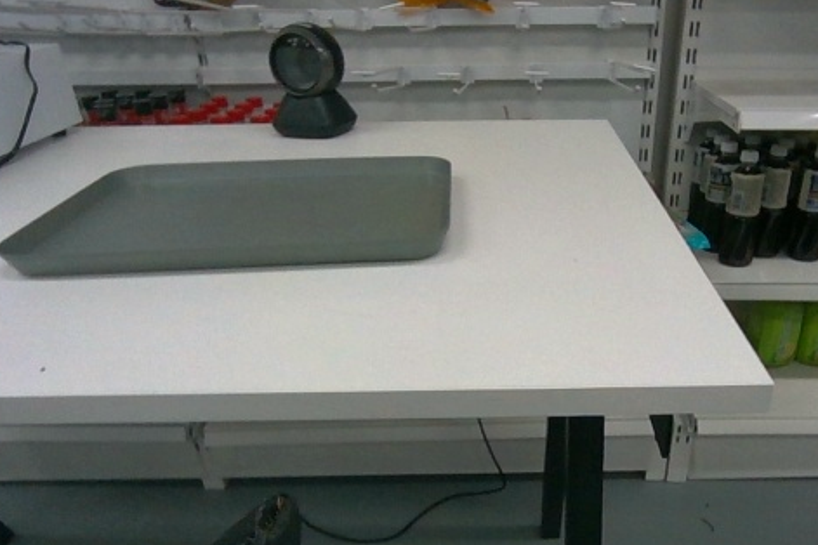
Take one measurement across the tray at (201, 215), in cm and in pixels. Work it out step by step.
Physical size ≈ 35.6 cm
Endpoints: (30, 223), (449, 205)
Size in the image = √((449 − 30)² + (223 − 205)²) = 419 px
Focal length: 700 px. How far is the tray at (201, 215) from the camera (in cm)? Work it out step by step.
Depth = focal length × physical size ÷ size in the image = 700 × 35.6 ÷ 419 = 59.5 cm
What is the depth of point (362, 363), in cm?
42.4
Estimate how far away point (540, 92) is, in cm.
141.4
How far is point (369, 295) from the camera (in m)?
0.507
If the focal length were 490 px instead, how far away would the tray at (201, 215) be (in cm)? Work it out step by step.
Depth = focal length × physical size ÷ size in the image = 490 × 35.6 ÷ 419 = 41.6 cm
